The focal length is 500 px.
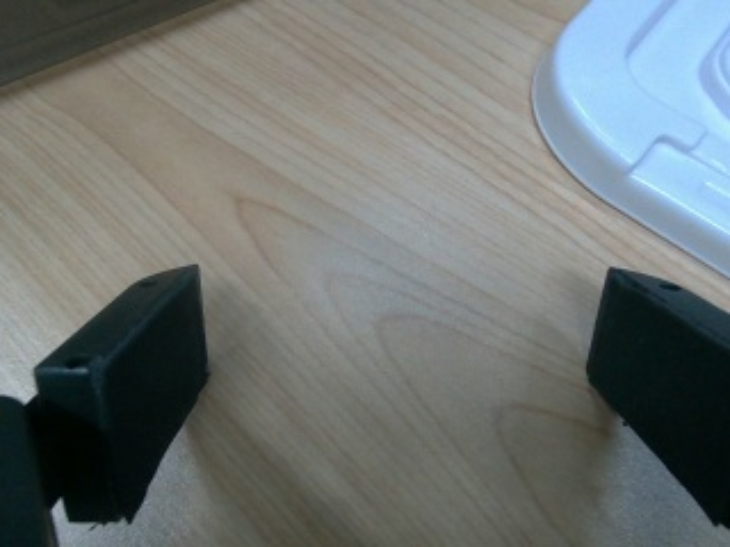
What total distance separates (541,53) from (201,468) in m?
0.143

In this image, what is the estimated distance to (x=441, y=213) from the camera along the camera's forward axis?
12.0 centimetres

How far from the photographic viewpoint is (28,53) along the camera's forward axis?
141 millimetres

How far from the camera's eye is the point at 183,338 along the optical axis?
0.261ft

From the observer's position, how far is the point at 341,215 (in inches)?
4.69

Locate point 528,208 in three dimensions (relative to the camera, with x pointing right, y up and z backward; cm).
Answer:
(3.9, 1.6, -12.2)

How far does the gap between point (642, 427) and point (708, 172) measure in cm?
7.0

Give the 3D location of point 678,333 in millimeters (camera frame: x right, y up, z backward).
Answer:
(44, -9, -71)

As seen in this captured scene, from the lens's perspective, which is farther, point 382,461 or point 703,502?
point 382,461

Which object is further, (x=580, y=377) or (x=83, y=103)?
(x=83, y=103)

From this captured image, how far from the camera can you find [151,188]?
0.122 m

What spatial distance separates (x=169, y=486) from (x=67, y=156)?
0.089m

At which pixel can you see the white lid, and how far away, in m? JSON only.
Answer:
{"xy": [708, 126], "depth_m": 0.125}

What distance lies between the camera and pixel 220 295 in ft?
0.356

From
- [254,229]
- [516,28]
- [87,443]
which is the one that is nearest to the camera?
[87,443]

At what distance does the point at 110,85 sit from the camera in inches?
5.44

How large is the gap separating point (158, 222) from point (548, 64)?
0.360 ft

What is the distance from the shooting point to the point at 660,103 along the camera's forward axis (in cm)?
12.4
